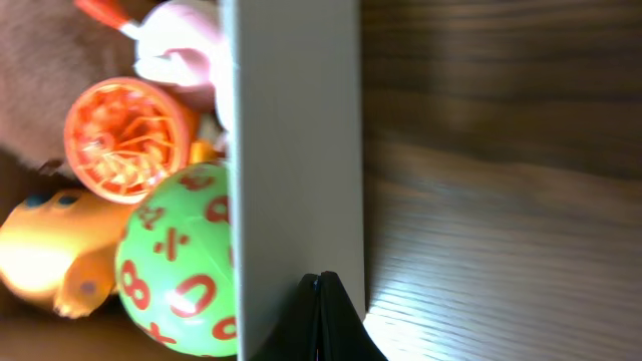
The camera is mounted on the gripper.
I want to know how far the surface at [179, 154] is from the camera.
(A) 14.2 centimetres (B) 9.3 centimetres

(A)

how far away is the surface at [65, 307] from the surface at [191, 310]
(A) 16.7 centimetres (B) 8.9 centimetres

(B)

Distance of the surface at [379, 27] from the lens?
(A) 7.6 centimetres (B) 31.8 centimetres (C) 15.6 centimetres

(C)

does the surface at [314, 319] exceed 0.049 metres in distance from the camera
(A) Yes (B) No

(A)

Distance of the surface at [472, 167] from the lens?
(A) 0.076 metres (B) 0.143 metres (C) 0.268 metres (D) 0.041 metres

(B)

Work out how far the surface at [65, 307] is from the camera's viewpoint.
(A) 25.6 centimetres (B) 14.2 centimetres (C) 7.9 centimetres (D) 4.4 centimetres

(B)

